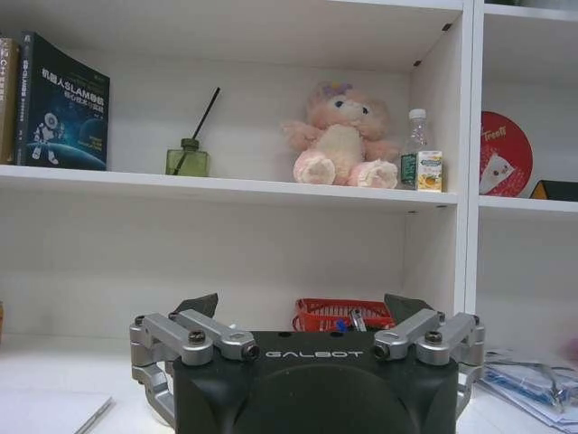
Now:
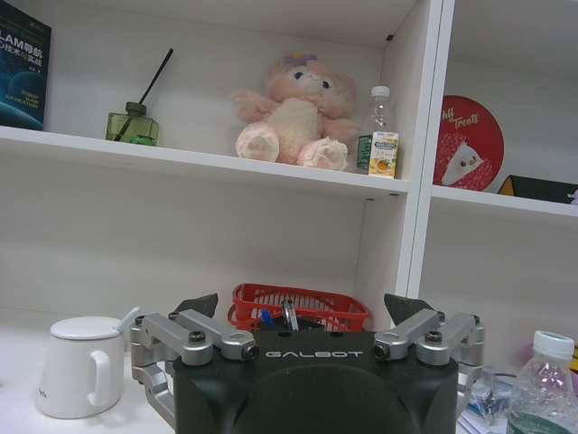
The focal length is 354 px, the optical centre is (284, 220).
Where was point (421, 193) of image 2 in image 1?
[469, 203]
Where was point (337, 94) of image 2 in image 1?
[375, 118]
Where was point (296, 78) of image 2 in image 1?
[337, 106]
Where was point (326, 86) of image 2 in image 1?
[365, 111]
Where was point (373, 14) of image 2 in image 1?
[403, 45]
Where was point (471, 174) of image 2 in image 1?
[505, 182]
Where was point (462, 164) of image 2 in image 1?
[495, 173]
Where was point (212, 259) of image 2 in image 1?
[268, 278]
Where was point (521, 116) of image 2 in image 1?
[543, 124]
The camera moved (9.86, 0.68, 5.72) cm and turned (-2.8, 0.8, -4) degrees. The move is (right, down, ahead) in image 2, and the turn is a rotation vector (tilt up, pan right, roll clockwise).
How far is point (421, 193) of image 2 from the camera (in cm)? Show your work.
Match in image 1: (469, 203)
Lens distortion: small
With the camera's turn undone = (469, 203) rotated by (2.8, -0.8, 4) degrees = (465, 199)
Shift in x = 465 - 421 = 44 px
Pixels from centre = 465 - 284 = 181 px
Depth = (focal length × move right - pixels from centre × move ahead) / shift = (354 × 9.86 - 181 × 5.72) / 44 = (3490.44 - 1035.32) / 44 = 2455.12 / 44 = 55.8 cm
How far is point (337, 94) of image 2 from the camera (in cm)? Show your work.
Match in image 1: (375, 118)
Lens distortion: small
With the camera's turn undone = (375, 118) rotated by (2.8, -0.8, 4) degrees = (379, 106)
Shift in x = 379 - 337 = 42 px
Pixels from centre = 379 - 284 = 95 px
Depth = (focal length × move right - pixels from centre × move ahead) / shift = (354 × 9.86 - 95 × 5.72) / 42 = (3490.44 - 543.4) / 42 = 2947.04 / 42 = 70.2 cm
